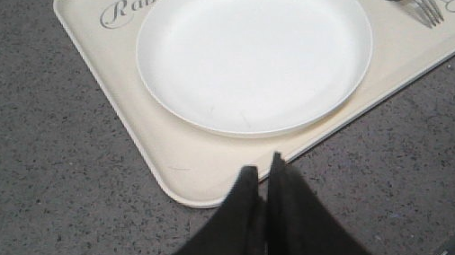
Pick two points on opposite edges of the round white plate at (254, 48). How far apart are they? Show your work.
True size ≈ 18.1 cm
Edges: (137, 49), (371, 49)
Size in the image = 371 − 137 = 234 px
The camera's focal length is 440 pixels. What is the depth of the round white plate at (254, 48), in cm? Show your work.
Depth = focal length × true size ÷ size in the image = 440 × 18.1 ÷ 234 = 34.0 cm
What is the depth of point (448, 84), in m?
0.335
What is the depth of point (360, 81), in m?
0.318
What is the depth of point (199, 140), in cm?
31.2
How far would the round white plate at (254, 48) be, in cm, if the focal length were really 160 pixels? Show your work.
Depth = focal length × true size ÷ size in the image = 160 × 18.1 ÷ 234 = 12.4 cm
